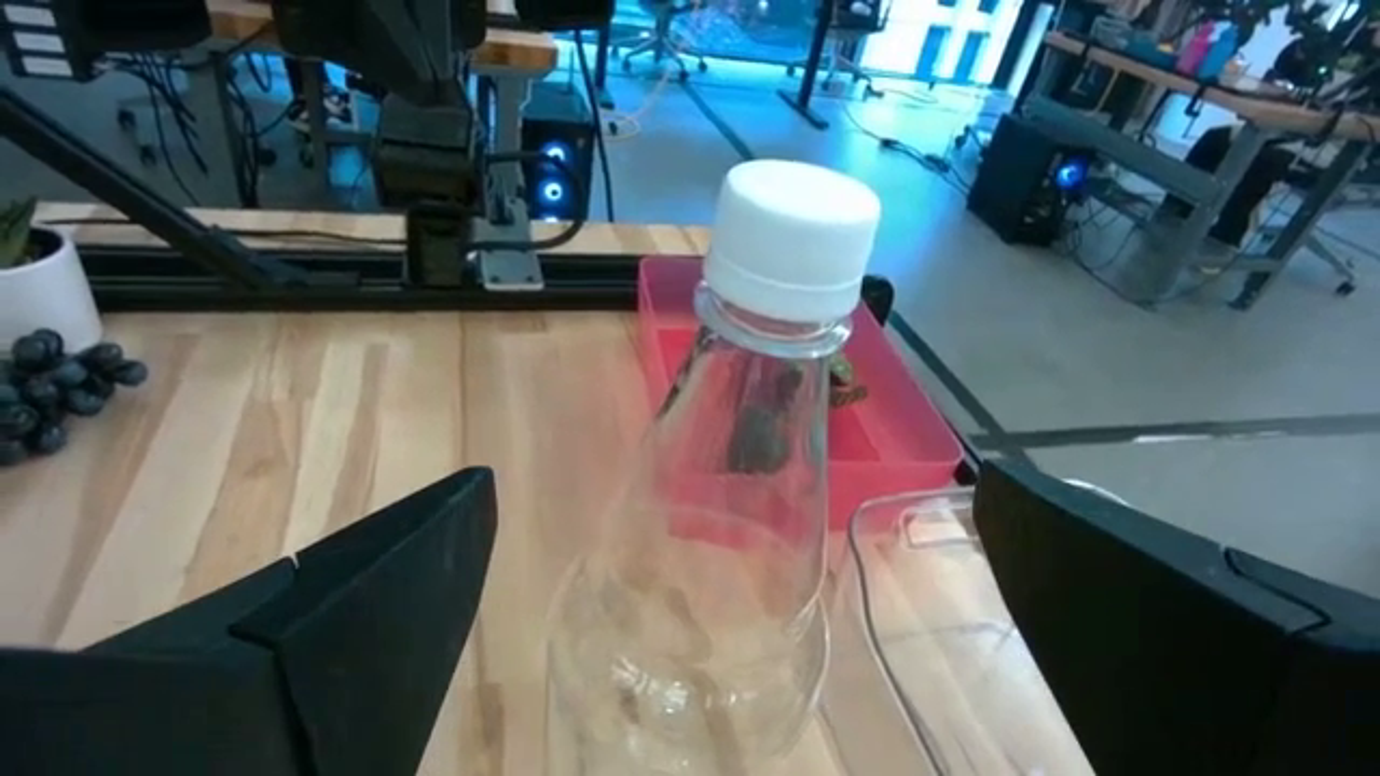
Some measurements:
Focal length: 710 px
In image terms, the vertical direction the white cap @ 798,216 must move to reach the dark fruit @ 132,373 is down.
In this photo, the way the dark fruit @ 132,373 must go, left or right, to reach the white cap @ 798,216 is right.
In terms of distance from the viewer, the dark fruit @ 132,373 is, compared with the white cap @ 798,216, farther.
